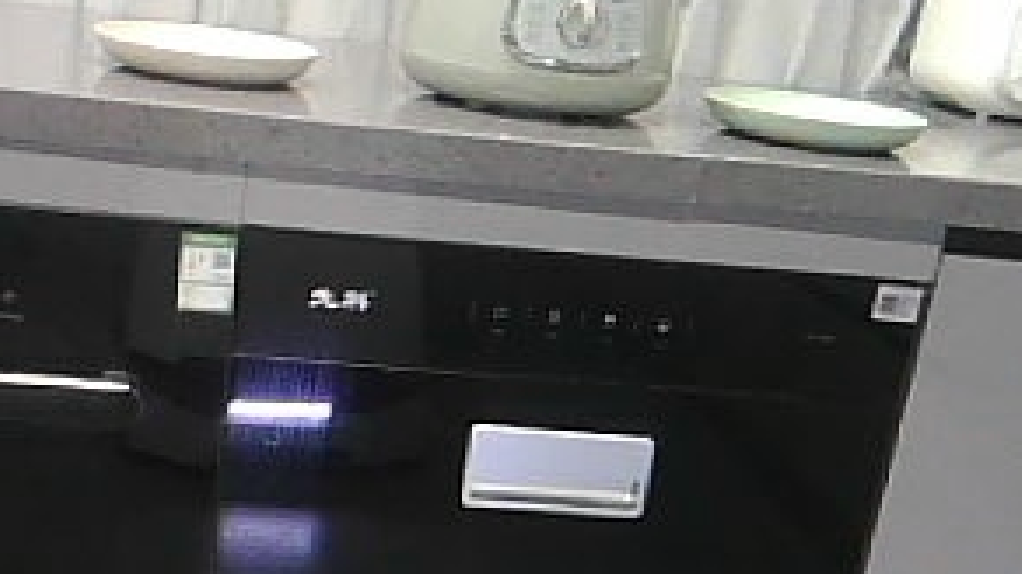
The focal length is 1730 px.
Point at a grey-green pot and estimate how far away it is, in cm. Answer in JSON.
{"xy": [547, 26], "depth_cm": 144.2}
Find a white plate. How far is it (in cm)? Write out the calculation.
Location: (208, 54)
Edges: (94, 41), (310, 68)
Apparent size = √((310 - 94)² + (68 - 41)²) = 218 px
True size ≈ 18.3 cm
Depth = focal length · true size / apparent size = 1730 · 18.3 / 218 = 145.2 cm
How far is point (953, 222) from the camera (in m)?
1.453
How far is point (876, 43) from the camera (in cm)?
203.6
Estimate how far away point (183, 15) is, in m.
1.949
